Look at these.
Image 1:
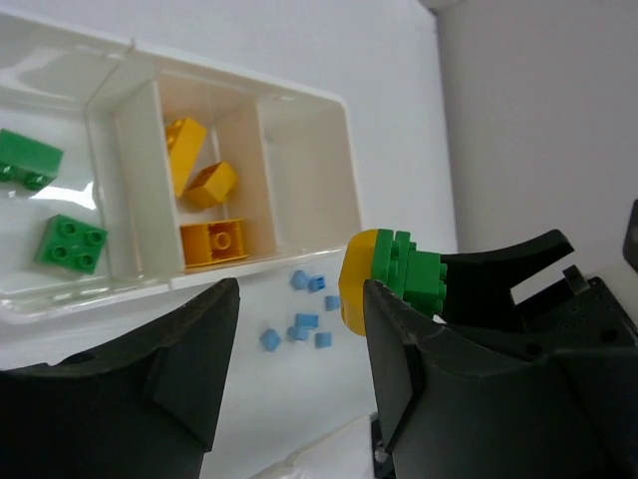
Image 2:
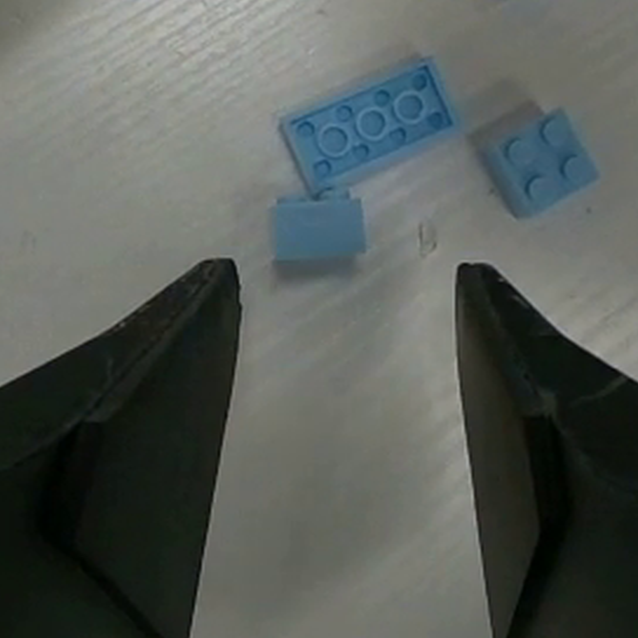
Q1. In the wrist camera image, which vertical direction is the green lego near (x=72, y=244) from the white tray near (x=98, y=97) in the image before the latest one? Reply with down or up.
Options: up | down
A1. down

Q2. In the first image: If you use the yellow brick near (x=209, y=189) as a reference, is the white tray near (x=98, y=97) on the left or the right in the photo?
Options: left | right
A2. left

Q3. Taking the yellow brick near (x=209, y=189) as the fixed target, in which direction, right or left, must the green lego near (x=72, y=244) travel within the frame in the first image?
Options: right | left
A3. right

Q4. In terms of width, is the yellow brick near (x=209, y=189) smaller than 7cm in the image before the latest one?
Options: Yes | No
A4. Yes

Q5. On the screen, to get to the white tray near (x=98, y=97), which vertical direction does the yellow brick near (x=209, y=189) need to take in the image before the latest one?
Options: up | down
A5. up

